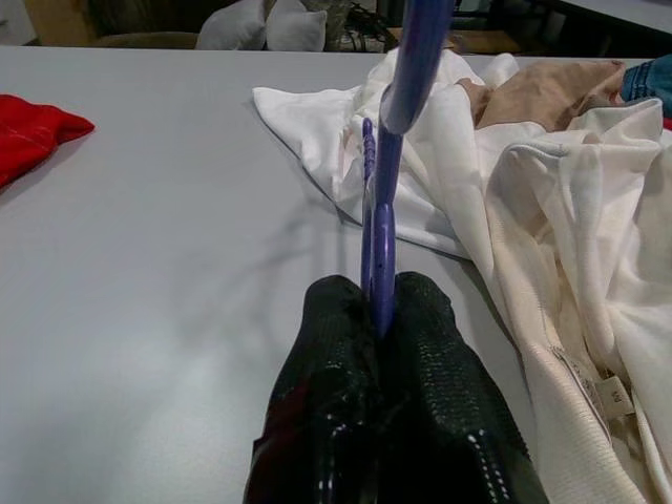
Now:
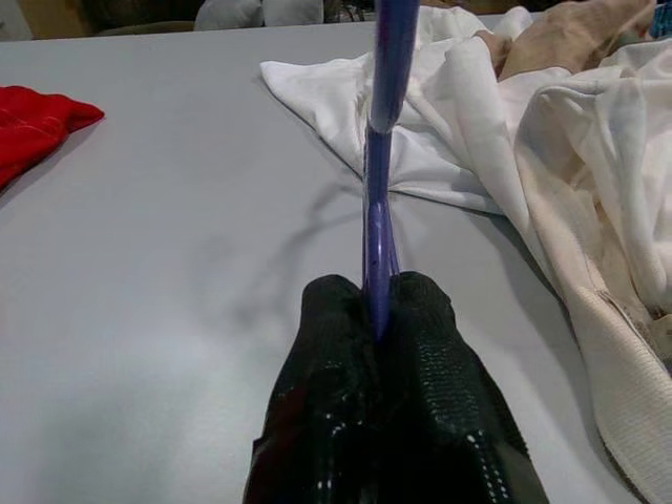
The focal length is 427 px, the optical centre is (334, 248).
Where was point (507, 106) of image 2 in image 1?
[482, 155]
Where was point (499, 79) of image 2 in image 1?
[477, 127]
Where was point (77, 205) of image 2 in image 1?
[54, 220]
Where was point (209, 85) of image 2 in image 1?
[201, 106]
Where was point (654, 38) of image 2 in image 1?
[625, 101]
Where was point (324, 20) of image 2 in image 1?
[325, 45]
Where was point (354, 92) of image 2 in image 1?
[341, 125]
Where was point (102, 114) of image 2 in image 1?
[93, 127]
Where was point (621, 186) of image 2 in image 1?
[578, 246]
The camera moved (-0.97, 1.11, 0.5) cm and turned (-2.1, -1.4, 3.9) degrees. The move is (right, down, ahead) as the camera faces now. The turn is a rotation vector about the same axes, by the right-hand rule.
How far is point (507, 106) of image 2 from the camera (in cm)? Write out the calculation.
Match in image 1: (482, 155)
Lens distortion: small
Corrected for the turn = (482, 155) rotated by (2.1, 1.4, -3.9) degrees = (488, 127)
Shift in y = 127 − 106 = 21 px
Pixels from centre = 127 − 248 = -121 px
Depth = (focal length × move down − pixels from centre × move ahead) ÷ shift = (427 × 1.11 − (-121) × 0.5) ÷ 21 = (473.97 − (-60.5)) ÷ 21 = 534.47 ÷ 21 = 25.5 cm
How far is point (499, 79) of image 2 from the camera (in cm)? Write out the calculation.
Match in image 1: (477, 127)
Lens distortion: small
Corrected for the turn = (477, 127) rotated by (2.1, 1.4, -3.9) degrees = (481, 99)
Shift in y = 99 − 79 = 20 px
Pixels from centre = 99 − 248 = -149 px
Depth = (focal length × move down − pixels from centre × move ahead) ÷ shift = (427 × 1.11 − (-149) × 0.5) ÷ 20 = (473.97 − (-74.5)) ÷ 20 = 548.47 ÷ 20 = 27.4 cm
